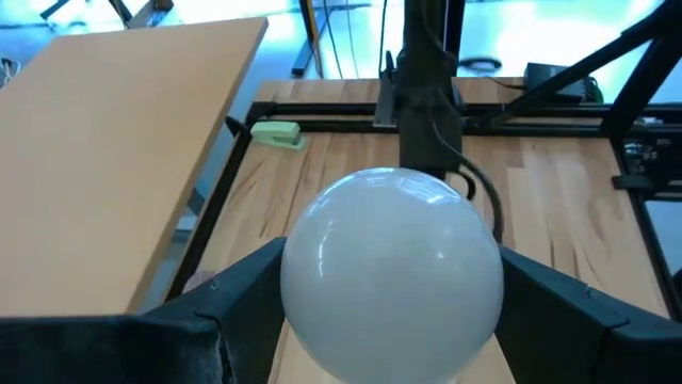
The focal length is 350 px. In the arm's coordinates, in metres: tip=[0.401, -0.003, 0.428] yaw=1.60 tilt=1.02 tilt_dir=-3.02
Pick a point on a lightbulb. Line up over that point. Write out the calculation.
Lightbulb: at (393, 271)
Spot straight below the gripper: (375, 255)
Error right in the picture ≈ 0.005 m
Error up in the picture ≈ -0.018 m
Picture right, in the arm's axes = (cos(yaw), sin(yaw)) = (cos(1.60), sin(1.60)) = (-0.029, 1.000)
Picture up, in the arm's axes = (-sin(yaw), cos(yaw)) = (-1.000, -0.029)
Move = error right × picture right + error up × picture up = 0.005 × (-0.029, 1.000) + (-0.018) × (-1.000, -0.029) = (0.018, 0.006) m
Goal = tip + move = (0.401, -0.003) + (0.018, 0.006) = (0.419, 0.003) m
Distance to move = √(0.018² + 0.006²) = 0.019 m
Lined up before moving (within 0.02 m)? 0.019 < 0.02, so yes
